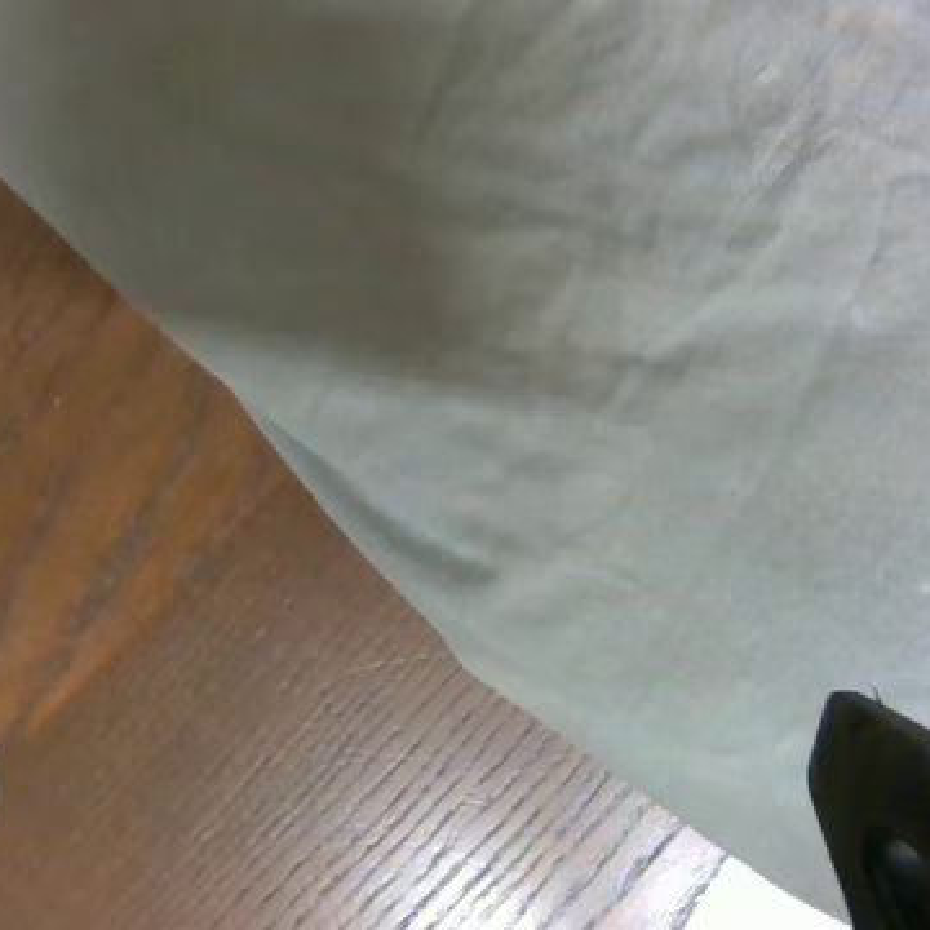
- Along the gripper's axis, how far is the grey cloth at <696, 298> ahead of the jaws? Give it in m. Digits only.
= 0.112
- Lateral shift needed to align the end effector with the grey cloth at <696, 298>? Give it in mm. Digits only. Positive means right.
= 66
